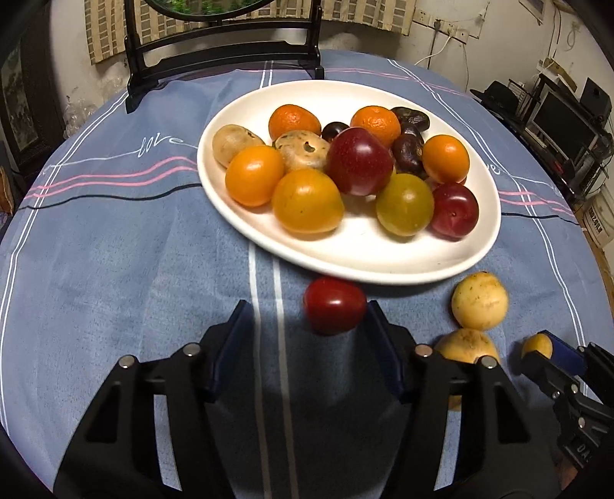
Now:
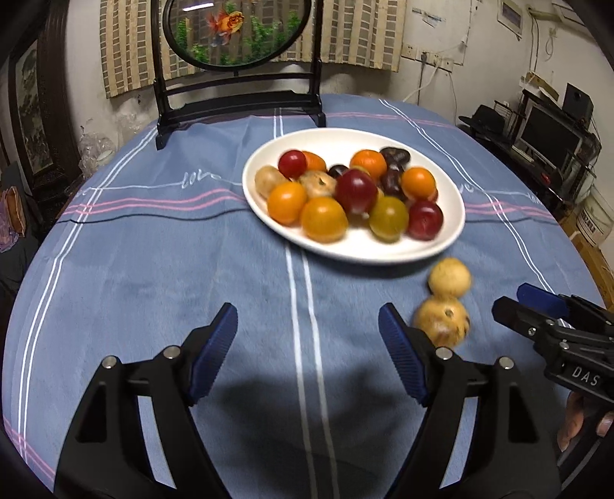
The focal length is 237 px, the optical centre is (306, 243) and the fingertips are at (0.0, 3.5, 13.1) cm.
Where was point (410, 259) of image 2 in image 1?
[431, 279]
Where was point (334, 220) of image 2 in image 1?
[323, 206]
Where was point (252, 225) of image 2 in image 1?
[206, 207]
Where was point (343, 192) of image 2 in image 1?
[340, 162]
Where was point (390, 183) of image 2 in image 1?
[406, 154]
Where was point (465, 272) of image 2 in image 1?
[503, 297]
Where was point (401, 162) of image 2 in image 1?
[419, 127]
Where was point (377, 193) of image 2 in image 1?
[391, 165]
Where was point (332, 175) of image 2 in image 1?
[326, 137]
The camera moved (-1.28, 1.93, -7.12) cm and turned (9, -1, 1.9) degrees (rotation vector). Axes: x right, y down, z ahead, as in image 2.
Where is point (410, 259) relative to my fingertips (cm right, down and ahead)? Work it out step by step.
In image 1: (431, 279)
Lens distortion: noticeable, but triangulation still works here
Without the rotation = (431, 279) rotated by (-9, 1, -1.9) degrees = (443, 314)
Shift in y = 314 - 259 = 55 px
Pixels from centre = 314 - 243 = 71 px
Depth = (focal length · move down - pixels from centre · move ahead) / shift = (237 · 1.93 - 71 · (-7.12)) / 55 = (457.41 - (-505.52)) / 55 = 962.93 / 55 = 17.5 cm
Right of the camera ≈ 8.3 cm
Down from the camera ≈ 1.3 cm
Offset = (right, down, depth) - fingertips = (8.3, 1.3, 17.5) - (0.0, 3.5, 13.1) = (8.3, -2.2, 4.4) cm
Between the fingers? no
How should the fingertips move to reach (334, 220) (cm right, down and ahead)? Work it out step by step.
In image 1: (323, 206)
Lens distortion: small
Without the rotation = (323, 206) rotated by (-9, 1, -1.9) degrees = (326, 243)
Shift in y = 243 - 220 = 23 px
Pixels from centre = 243 - 243 = 0 px
Depth = (focal length · move down - pixels from centre · move ahead) / shift = (237 · 1.93 - 0 · (-7.12)) / 23 = (457.41 - 0) / 23 = 457.41 / 23 = 19.9 cm
Right of the camera = (x - centre x) · depth / focal length = (334 - 306) · 19.9 / 237 = 2.4 cm
Down from the camera = (y - centre y) · depth / focal length = (220 - 243) · 19.9 / 237 = -1.9 cm
Offset = (right, down, depth) - fingertips = (2.4, -1.9, 19.9) - (0.0, 3.5, 13.1) = (2.4, -5.4, 6.8) cm
Between the fingers? no
